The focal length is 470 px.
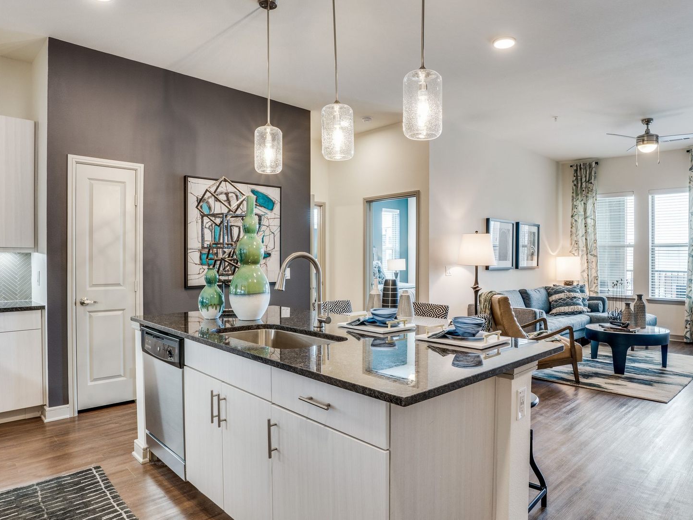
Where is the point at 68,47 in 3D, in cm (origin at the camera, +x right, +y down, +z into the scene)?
(-209, -160, 369)

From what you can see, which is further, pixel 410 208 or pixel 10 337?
pixel 410 208

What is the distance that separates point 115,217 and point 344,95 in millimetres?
2357

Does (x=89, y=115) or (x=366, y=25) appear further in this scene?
(x=89, y=115)

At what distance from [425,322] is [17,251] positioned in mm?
3221

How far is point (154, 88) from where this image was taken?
4109 mm

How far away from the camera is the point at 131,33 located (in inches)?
137

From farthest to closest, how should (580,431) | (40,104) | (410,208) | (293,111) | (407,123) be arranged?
(410,208), (293,111), (40,104), (580,431), (407,123)

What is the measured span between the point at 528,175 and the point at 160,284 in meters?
5.38

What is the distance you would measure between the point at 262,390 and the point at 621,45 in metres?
3.56

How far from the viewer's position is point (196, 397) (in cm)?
232

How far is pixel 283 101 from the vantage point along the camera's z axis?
16.0ft

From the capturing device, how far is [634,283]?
6928 mm

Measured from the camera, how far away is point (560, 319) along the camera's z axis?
5.56 m

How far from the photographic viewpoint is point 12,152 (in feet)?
12.3

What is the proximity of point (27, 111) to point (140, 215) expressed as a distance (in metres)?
1.25

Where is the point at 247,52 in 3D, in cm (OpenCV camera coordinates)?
(-77, -163, 372)

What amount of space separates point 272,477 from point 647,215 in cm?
715

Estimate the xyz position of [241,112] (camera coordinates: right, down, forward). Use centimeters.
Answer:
(-101, -142, 460)

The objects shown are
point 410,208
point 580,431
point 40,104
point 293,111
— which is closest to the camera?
point 580,431

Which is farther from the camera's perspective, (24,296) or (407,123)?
(24,296)

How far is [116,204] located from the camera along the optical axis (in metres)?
3.94

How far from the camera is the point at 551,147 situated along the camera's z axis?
6.71m
